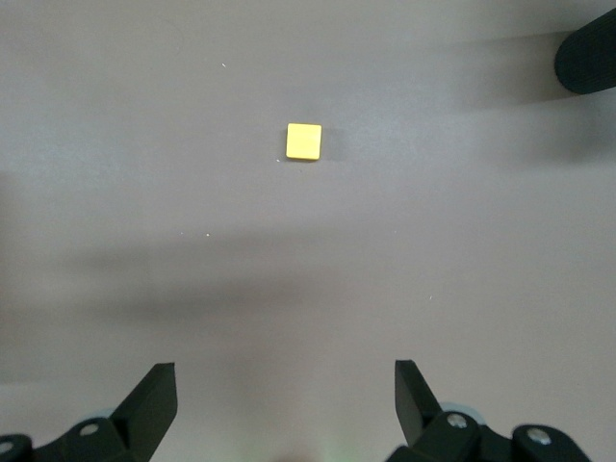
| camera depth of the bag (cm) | No bag in this image. |
| estimated depth of the spot at pixel (192,375) (cm) | 67.7 |
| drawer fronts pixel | Can't see any drawer fronts. |
| pixel of the block | (304,141) |
